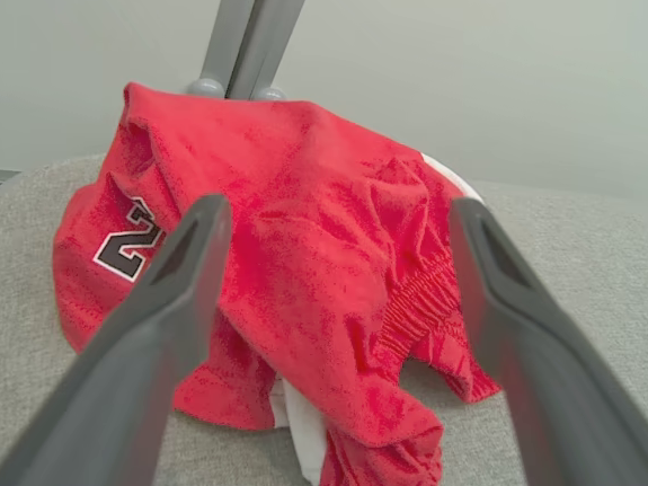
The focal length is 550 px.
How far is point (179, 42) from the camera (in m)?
0.552
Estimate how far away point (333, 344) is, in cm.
16.3
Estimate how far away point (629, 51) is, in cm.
70.9
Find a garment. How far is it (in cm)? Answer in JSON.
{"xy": [342, 290], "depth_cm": 17.1}
